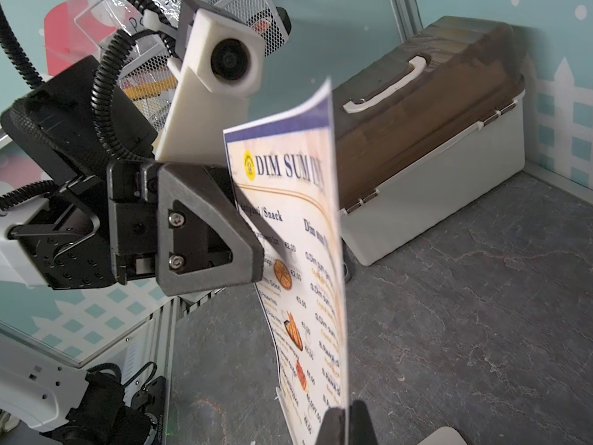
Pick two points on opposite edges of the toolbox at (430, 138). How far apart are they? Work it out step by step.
True span ≈ 25.2 cm
Opposite edges: (380, 59), (470, 201)
Apparent span = √((470 - 380)² + (201 - 59)²) = 168 px
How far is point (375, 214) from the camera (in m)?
0.49
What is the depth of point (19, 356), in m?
0.39
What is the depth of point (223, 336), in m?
0.62
